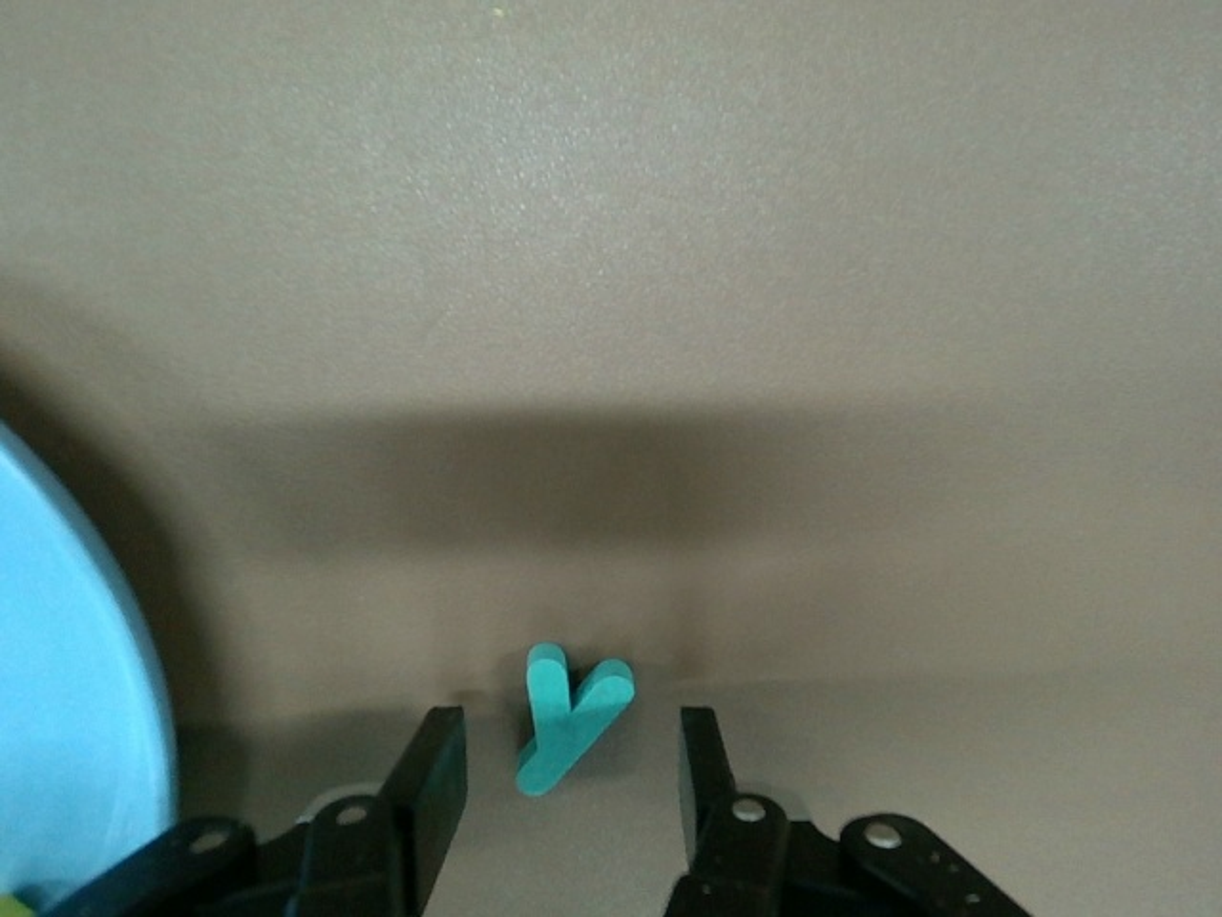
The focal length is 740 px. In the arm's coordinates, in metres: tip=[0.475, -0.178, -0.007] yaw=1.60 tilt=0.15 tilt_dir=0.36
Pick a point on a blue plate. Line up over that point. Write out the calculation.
Blue plate: pixel (86, 730)
Spot straight below the gripper: (570, 746)
Offset right in the picture ~ -0.101 m
Offset up in the picture ~ 0.012 m
Picture right, in the arm's axes = (cos(yaw), sin(yaw)) = (cos(1.60), sin(1.60)) = (-0.029, 1.000)
Picture up, in the arm's axes = (-sin(yaw), cos(yaw)) = (-1.000, -0.029)
Move = offset right * picture right + offset up * picture up = -0.101 * (-0.029, 1.000) + 0.012 * (-1.000, -0.029) = (-0.009, -0.101) m
New position = tip + move = (0.475, -0.178) + (-0.009, -0.101) = (0.466, -0.279) m
Length of the move = sqrt((-0.009)**2 + (-0.101)**2) = 0.101 m
Lined up already (within 0.02 m)? 0.101 >= 0.02, so no
